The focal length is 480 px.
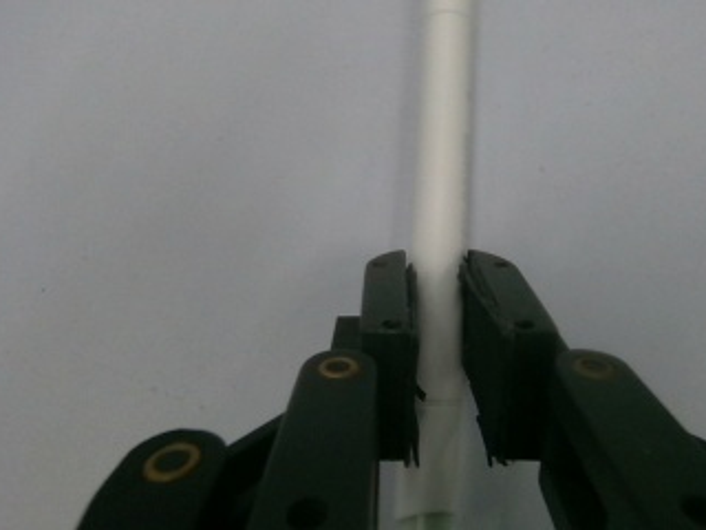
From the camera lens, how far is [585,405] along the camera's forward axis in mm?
61

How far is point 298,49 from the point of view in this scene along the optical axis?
131mm

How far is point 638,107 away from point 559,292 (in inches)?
2.02

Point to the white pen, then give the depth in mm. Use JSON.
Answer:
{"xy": [440, 175], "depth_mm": 116}

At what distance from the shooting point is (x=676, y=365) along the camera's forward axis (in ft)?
0.338

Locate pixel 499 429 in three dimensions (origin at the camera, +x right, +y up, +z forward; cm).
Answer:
(2.4, -2.7, 7.6)

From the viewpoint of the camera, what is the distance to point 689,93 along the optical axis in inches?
4.44

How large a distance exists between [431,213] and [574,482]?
0.196 feet

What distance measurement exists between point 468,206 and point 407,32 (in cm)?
5.1

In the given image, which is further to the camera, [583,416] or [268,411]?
[268,411]

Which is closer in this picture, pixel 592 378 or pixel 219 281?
pixel 592 378

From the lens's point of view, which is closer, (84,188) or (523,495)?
(523,495)

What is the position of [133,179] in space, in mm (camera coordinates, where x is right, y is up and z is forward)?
(-58, 23, 132)

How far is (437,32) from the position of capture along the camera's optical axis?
12.5 cm

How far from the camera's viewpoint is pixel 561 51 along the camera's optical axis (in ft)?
0.393

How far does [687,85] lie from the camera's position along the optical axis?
0.372 ft

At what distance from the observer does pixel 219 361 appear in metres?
0.119

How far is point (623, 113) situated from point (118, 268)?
0.134 meters
